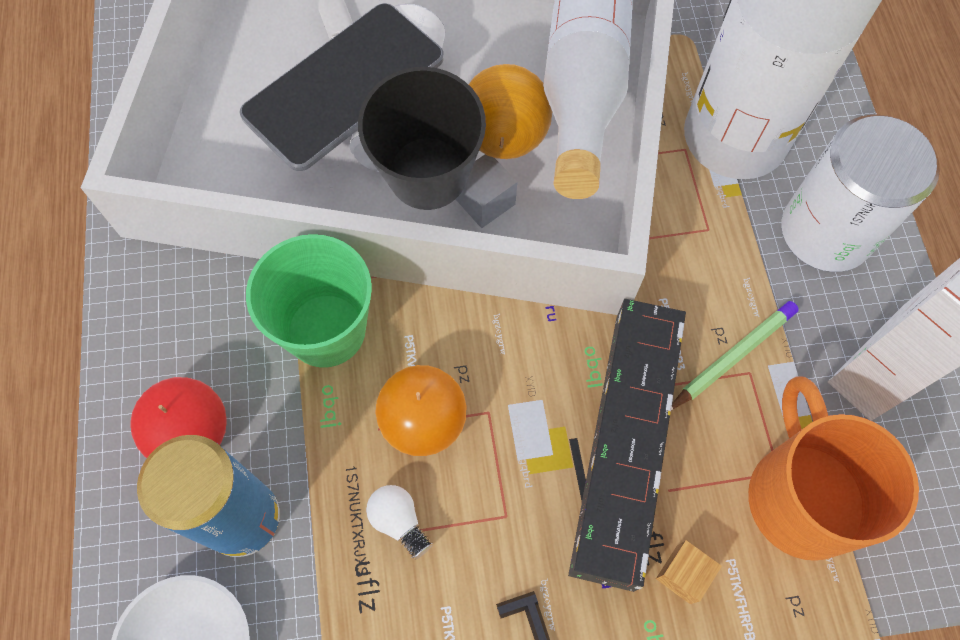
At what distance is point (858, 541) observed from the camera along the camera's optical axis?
1.697 ft

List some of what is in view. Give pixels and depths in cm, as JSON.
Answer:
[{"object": "bottle", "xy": [585, 85], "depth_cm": 58.6}, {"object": "pencil", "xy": [736, 354], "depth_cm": 63.5}]

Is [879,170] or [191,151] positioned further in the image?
[191,151]

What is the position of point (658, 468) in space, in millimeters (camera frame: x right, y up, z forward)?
(119, -99, 575)

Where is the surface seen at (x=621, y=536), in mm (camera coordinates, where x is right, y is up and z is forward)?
(92, -140, 558)

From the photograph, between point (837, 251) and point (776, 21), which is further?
point (837, 251)

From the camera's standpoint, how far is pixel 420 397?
0.568 m

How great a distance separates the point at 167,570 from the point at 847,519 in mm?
469

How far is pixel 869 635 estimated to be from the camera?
1.878 ft

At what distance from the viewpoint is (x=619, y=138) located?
2.338 ft

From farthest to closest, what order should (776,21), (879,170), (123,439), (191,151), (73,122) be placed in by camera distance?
(73,122)
(191,151)
(123,439)
(879,170)
(776,21)

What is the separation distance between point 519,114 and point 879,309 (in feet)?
1.035

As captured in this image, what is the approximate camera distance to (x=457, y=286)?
658mm

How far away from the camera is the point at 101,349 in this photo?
646 mm

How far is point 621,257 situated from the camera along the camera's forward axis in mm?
592

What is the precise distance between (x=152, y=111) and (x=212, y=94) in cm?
6.9

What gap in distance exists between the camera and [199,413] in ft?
1.885

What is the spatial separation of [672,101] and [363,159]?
26.7cm
